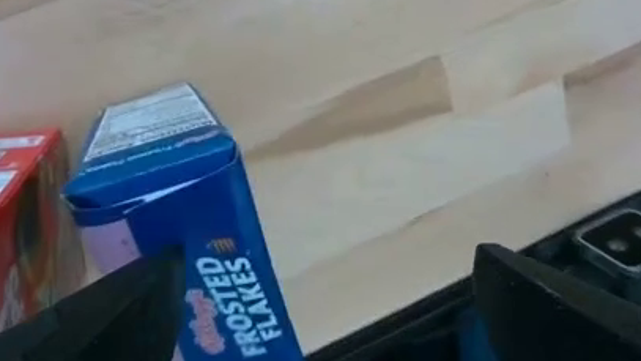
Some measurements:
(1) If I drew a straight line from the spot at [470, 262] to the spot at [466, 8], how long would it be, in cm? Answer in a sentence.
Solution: The spot at [466, 8] lies at a distance from the spot at [470, 262] of about 14.6 cm.
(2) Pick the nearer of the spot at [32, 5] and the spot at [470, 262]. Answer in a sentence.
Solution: In the depth comparison of the spot at [32, 5] and the spot at [470, 262], the closer one is the spot at [32, 5].
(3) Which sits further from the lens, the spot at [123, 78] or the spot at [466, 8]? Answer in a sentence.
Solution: Given the spot at [466, 8] and the spot at [123, 78], the farther one from the lens is the spot at [466, 8].
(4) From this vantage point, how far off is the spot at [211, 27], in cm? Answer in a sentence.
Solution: Relative to the camera, the spot at [211, 27] sits at a depth of 22.5 cm.
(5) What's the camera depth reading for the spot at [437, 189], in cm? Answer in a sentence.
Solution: The camera sees the spot at [437, 189] at a depth of 29.0 cm.
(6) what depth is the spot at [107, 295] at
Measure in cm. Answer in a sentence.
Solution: Measured from the camera, the spot at [107, 295] is 7.7 cm away.
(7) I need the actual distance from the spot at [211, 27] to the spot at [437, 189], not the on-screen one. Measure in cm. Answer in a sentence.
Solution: The actual distance between the spot at [211, 27] and the spot at [437, 189] is close to 15.0 cm.
